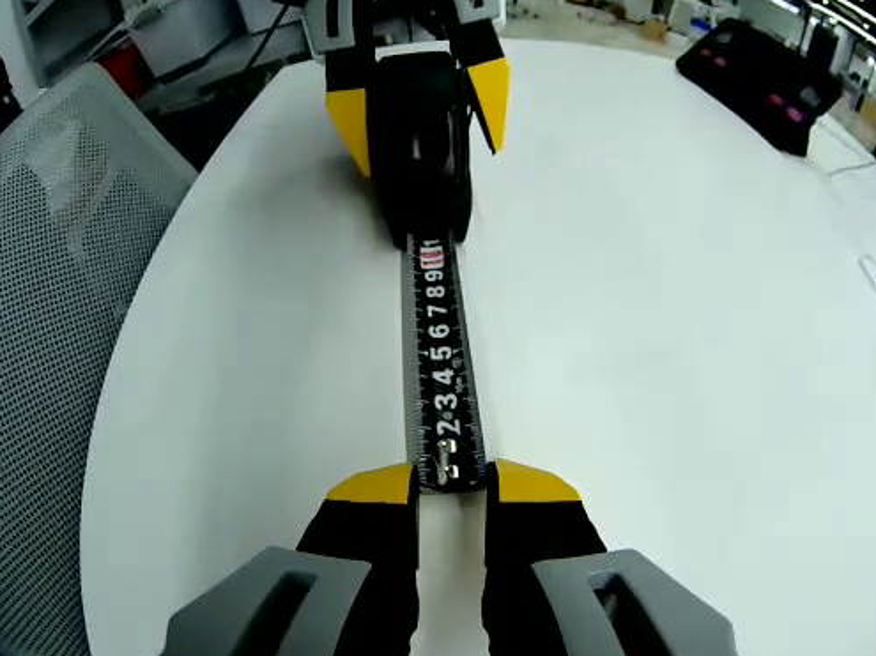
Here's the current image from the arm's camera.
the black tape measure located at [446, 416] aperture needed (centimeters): 2.1
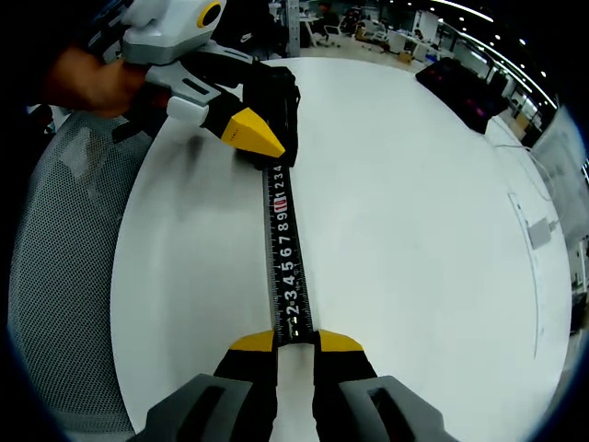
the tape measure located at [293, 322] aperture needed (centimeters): 2.1
